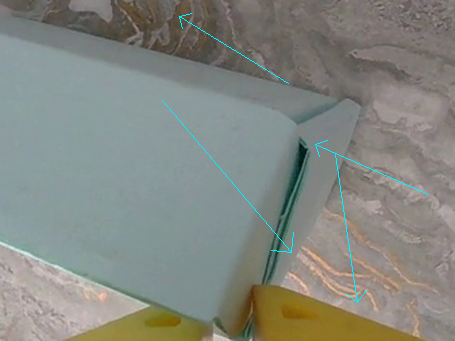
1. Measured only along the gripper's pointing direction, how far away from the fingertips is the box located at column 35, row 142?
14 mm
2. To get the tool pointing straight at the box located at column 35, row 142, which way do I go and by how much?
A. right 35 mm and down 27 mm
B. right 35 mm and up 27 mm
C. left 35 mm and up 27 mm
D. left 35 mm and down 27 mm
C. left 35 mm and up 27 mm
